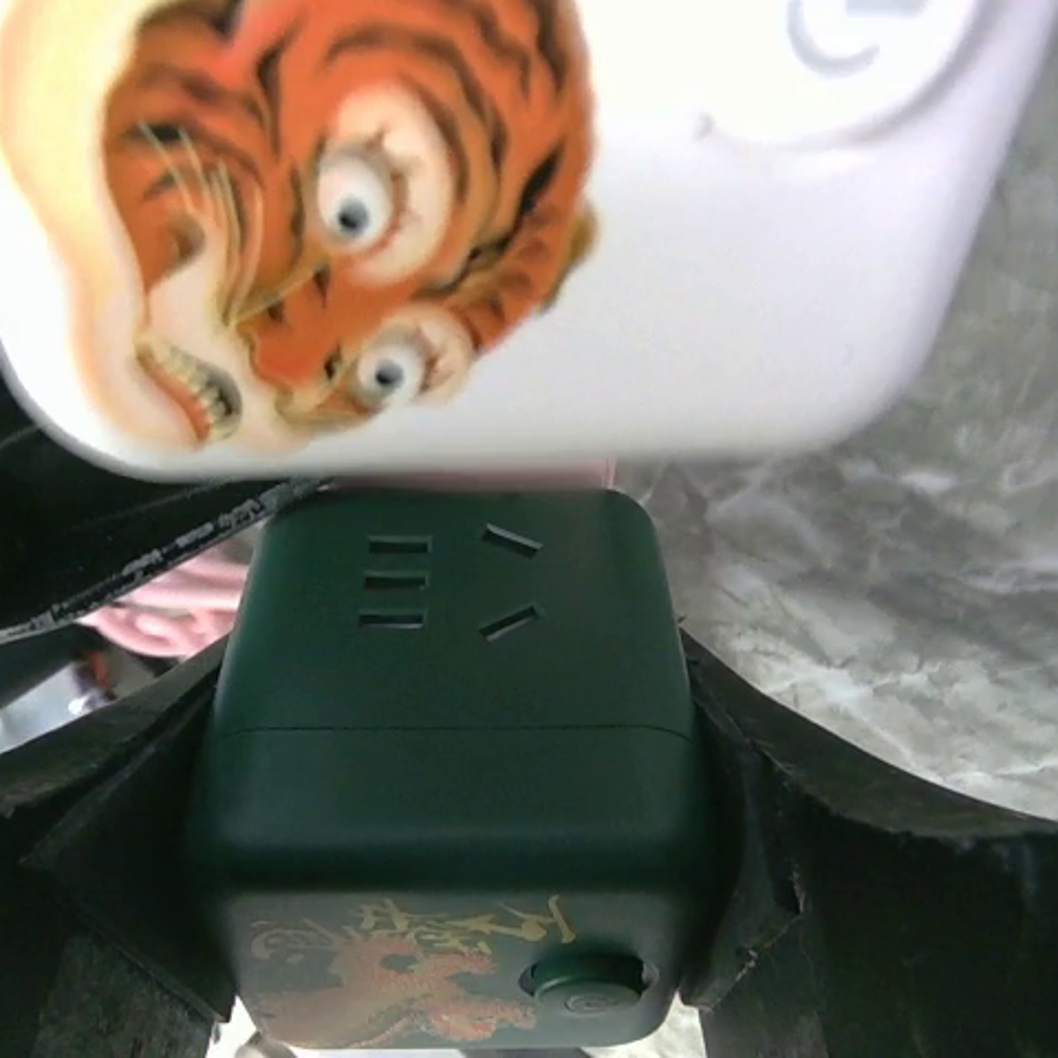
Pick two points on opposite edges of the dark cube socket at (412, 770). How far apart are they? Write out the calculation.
Real span ≈ 5.4 cm
Edges: (199, 770), (706, 770)
Span in the image = 706 − 199 = 507 px
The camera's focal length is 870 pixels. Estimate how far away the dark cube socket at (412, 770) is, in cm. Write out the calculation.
Depth = focal length × real span / span in the image = 870 × 5.4 / 507 = 9.3 cm
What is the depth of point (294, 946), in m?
0.091
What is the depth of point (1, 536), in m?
0.112
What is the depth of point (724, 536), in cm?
17.3
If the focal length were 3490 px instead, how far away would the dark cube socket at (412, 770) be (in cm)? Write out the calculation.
Depth = focal length × real span / span in the image = 3490 × 5.4 / 507 = 37.2 cm
